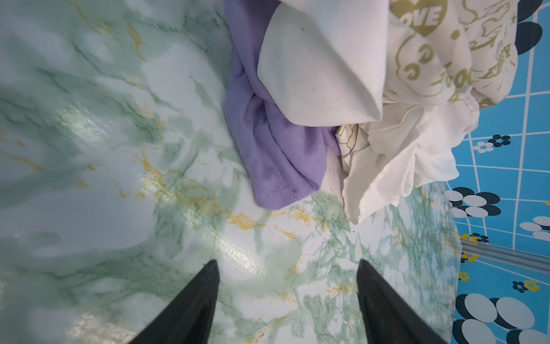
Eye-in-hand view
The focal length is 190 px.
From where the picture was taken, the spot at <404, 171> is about 20 cm away.
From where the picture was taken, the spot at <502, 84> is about 16 cm away.
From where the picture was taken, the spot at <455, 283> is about 66 cm away.
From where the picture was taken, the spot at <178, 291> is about 13 cm away.
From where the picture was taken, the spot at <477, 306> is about 66 cm away.
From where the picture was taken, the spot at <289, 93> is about 12 cm away.
